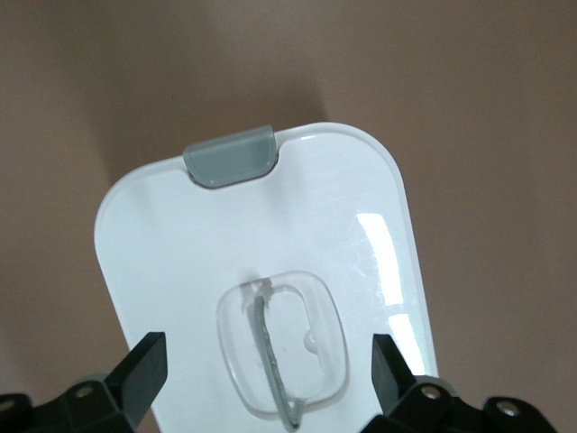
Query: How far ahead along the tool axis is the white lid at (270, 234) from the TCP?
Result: The white lid at (270, 234): 9.9 cm.
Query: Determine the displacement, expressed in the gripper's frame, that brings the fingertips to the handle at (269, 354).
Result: Move 0.8 cm left, 5.6 cm down and 11.1 cm forward.
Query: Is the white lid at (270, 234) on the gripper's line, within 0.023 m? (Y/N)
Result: N
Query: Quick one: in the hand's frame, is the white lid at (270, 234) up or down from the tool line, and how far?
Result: You'd move 4.4 cm up.
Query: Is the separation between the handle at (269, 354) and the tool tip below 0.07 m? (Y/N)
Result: N
